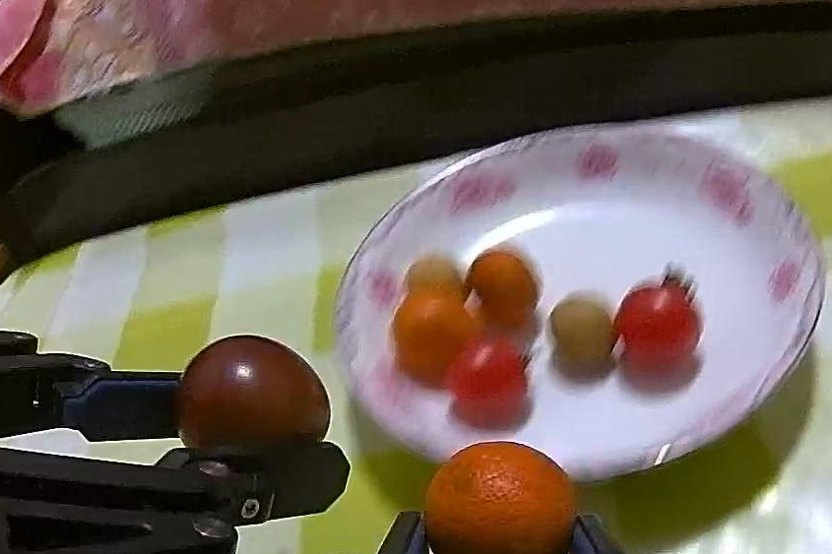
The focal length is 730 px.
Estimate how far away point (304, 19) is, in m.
0.333
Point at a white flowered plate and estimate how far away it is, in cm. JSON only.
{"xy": [600, 209], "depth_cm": 31.5}
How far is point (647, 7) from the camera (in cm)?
32.9
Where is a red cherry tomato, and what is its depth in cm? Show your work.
Pixel: (485, 382)
Edge pixels: (486, 333), (486, 427)
Span in pixels = 427 − 333 = 94 px
True span ≈ 3.2 cm
Depth = focal length × true span / span in pixels = 730 × 3.2 / 94 = 24.9 cm
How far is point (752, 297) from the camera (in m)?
0.260
